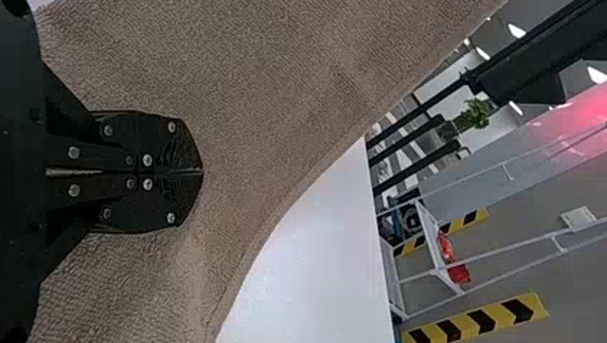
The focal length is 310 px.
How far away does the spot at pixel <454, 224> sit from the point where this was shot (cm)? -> I'd estimate 217.3cm.
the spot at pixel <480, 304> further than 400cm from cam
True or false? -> false
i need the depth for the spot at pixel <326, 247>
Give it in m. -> The camera is 0.336m from the spot at pixel <326, 247>.
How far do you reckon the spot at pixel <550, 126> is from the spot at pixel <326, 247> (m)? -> approx 2.503m
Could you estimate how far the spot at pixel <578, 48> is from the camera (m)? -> Close to 1.592m.
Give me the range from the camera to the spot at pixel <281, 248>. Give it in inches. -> About 11.2in from the camera.
